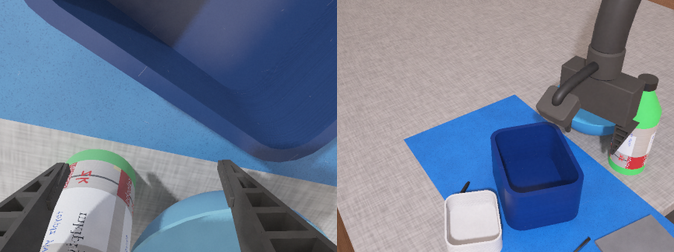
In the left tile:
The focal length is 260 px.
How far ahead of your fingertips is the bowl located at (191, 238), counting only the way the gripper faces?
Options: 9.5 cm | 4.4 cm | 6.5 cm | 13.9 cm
6.5 cm
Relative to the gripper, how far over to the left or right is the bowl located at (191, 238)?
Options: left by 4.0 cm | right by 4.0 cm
right by 4.0 cm
